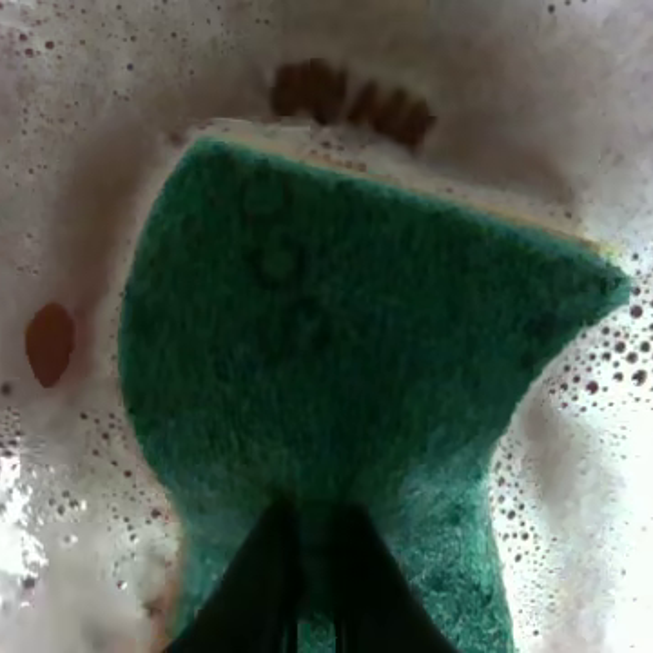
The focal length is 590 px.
[request] Are you pointing at the green sponge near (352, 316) closely enough that the miss is under 0.015 meters?
[reply] no
